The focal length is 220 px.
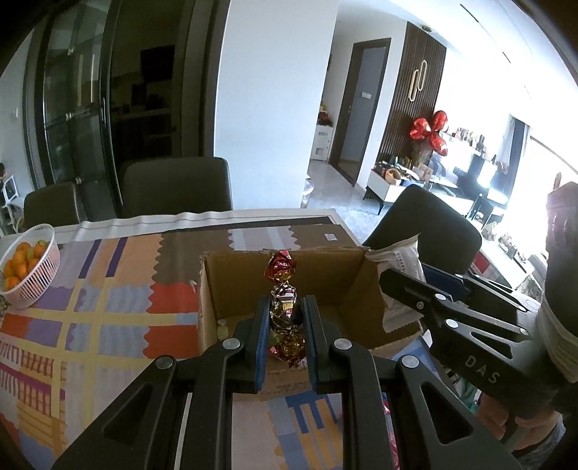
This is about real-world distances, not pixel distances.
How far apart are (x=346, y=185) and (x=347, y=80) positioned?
168.0 cm

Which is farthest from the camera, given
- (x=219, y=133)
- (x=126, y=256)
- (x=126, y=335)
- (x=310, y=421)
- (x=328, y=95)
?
(x=328, y=95)

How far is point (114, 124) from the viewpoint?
2.10 metres

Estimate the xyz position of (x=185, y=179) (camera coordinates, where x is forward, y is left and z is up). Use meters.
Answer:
(0.622, 0.314, 0.209)

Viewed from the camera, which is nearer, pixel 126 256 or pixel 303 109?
pixel 126 256

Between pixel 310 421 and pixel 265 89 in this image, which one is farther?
pixel 265 89

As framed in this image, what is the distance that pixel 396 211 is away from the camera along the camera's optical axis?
745 millimetres

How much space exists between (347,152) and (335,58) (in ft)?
5.67

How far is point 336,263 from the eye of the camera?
0.30m

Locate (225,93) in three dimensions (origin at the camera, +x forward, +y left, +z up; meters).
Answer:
(0.947, 0.321, 0.809)

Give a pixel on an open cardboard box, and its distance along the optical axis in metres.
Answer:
[325, 282], 0.327 metres

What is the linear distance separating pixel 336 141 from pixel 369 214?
1619 mm

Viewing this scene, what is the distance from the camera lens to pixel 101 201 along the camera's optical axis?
3.961 ft

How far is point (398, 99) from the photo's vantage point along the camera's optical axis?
69.59 inches

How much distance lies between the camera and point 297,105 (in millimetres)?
1083

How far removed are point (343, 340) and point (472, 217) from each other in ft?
13.75

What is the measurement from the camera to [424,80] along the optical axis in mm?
1559

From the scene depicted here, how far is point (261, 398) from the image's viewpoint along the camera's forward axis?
254 mm

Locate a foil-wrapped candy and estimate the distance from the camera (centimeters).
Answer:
(284,289), 12.1 centimeters
